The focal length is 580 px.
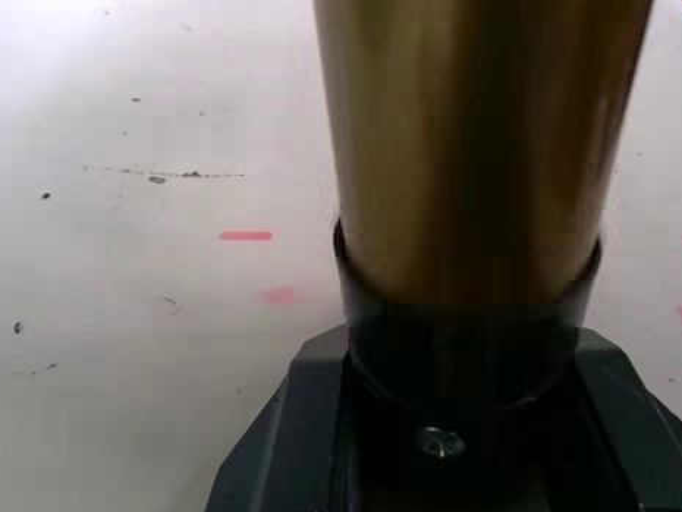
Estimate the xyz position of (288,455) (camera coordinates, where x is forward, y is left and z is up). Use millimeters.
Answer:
(62, 6, -21)

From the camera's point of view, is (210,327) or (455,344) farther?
(210,327)

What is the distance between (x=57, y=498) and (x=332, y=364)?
52 millimetres

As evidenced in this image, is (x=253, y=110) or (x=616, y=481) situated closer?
(x=616, y=481)

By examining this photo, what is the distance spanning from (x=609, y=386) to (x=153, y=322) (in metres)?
0.085

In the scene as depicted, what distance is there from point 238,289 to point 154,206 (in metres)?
0.037

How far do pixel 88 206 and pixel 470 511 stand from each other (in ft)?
0.368

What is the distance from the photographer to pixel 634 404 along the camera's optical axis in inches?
2.53

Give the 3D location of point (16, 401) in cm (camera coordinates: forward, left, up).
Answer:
(10.6, 5.7, -2.6)

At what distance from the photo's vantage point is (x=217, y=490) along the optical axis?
62mm

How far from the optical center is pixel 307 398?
6.8cm

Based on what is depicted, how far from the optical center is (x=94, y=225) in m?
0.139

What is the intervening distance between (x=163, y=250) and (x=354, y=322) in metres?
0.075

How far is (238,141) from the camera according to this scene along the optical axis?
158 millimetres

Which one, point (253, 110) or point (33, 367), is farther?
point (253, 110)

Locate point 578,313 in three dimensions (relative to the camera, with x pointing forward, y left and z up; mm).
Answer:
(65, -27, -7)

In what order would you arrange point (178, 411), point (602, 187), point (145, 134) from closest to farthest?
point (602, 187)
point (178, 411)
point (145, 134)

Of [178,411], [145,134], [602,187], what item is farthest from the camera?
[145,134]

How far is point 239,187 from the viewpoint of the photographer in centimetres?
14.5

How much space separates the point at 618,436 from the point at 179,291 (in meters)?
0.089

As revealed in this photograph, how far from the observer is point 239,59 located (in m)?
0.189

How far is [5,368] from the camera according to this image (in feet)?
0.364

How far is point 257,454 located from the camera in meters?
0.064
